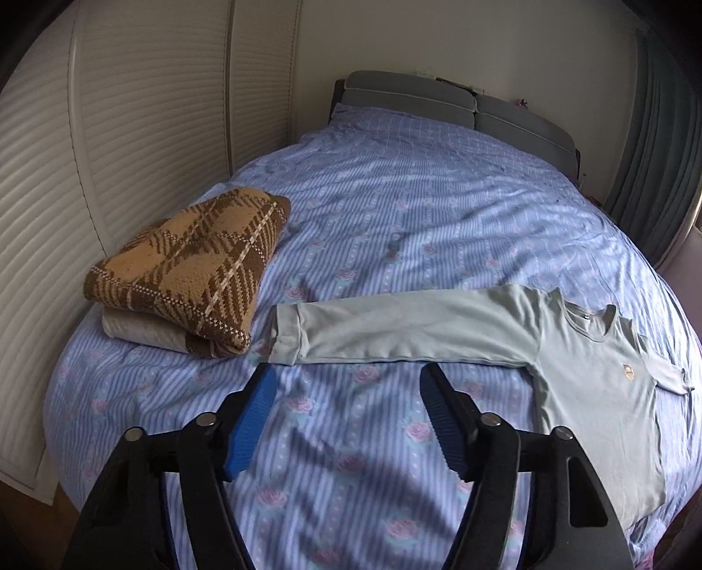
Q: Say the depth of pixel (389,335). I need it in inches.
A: 10.5 in
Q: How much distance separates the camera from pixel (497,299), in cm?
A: 30.9 cm
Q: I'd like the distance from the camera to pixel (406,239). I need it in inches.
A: 15.1 in
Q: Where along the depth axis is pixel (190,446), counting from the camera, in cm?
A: 6.0 cm
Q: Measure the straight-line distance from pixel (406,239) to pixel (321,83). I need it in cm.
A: 203.4 cm
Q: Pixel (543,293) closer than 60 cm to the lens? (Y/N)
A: Y
